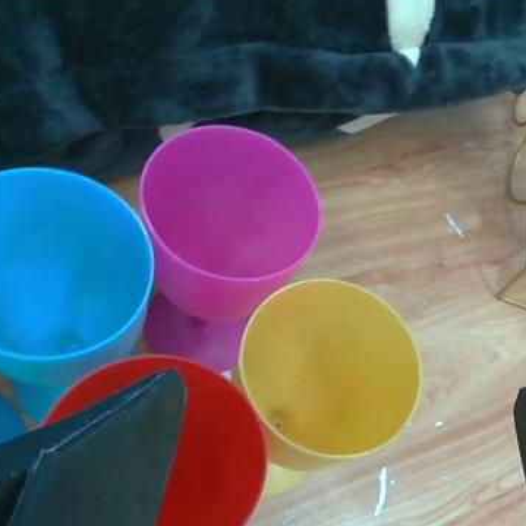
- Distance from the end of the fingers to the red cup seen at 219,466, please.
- 5.3 inches.
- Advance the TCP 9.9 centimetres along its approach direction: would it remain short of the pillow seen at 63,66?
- Yes.
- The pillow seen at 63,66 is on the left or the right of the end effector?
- Left.
